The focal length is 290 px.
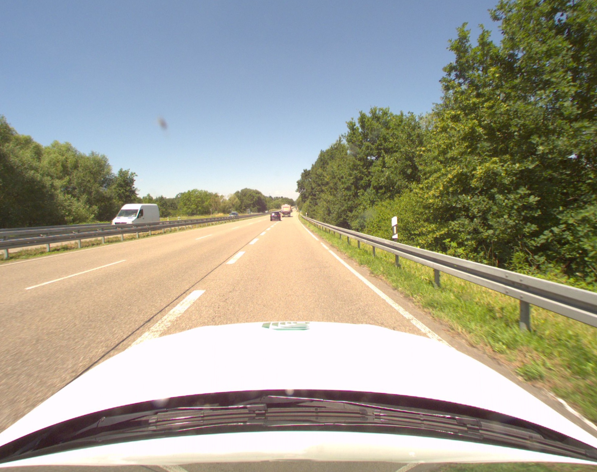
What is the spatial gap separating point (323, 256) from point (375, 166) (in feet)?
37.4

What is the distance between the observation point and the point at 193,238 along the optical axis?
18.9m

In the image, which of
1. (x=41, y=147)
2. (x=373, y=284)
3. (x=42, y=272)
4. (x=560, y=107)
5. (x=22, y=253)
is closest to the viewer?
(x=373, y=284)

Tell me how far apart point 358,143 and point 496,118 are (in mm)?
15177

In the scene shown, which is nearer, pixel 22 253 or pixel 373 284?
pixel 373 284

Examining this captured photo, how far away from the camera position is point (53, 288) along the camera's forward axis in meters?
6.20

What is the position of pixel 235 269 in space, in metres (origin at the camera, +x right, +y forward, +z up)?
(-1.75, 8.10, -0.90)

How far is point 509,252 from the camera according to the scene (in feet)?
25.7

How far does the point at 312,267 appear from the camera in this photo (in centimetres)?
841

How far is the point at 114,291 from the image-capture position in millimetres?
5805

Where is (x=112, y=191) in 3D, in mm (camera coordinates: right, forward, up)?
(-30571, 46240, 7198)

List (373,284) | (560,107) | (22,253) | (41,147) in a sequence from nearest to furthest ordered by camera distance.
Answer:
1. (373,284)
2. (560,107)
3. (22,253)
4. (41,147)

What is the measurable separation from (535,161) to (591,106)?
2.25 metres

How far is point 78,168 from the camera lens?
143ft

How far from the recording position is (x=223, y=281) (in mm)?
6609

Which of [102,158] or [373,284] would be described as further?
[102,158]

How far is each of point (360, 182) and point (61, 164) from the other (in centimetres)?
4710

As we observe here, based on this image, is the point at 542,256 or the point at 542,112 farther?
the point at 542,256

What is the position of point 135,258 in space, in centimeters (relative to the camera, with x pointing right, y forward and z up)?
(-591, 1043, -78)

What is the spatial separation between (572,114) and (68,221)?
4888 cm

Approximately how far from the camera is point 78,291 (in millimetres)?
5685

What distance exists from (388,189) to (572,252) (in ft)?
39.1

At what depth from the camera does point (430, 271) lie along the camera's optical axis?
24.2 feet
